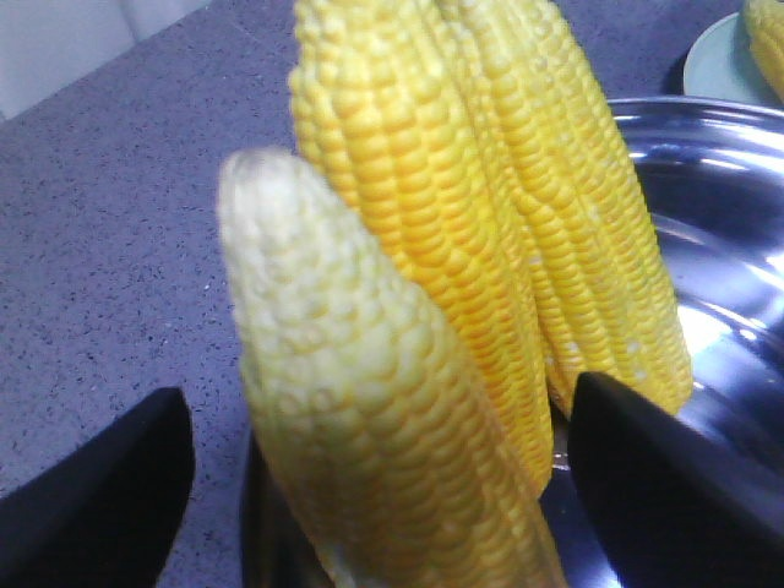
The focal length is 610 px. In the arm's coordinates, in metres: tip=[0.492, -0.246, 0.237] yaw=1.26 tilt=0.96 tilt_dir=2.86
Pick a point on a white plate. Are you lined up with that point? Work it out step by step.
White plate: pixel (719, 70)
Spot straight below the gripper: (378, 419)
Offset right in the image ≈ 0.218 m
Offset up in the image ≈ 0.283 m
Image right, in the arm's axes = (cos(yaw), sin(yaw)) = (cos(1.26), sin(1.26)) = (0.306, 0.952)
Image up, in the arm's axes = (-sin(yaw), cos(yaw)) = (-0.952, 0.306)
Move = offset right × image right + offset up × image up = 0.218 × (0.306, 0.952) + 0.283 × (-0.952, 0.306) = (-0.203, 0.294) m
New position = tip + move = (0.492, -0.246) + (-0.203, 0.294) = (0.289, 0.048) m
Distance to move = √((-0.203)² + 0.294²) = 0.357 m
Lined up (within 0.02 m)? 0.357 ≥ 0.02, so no
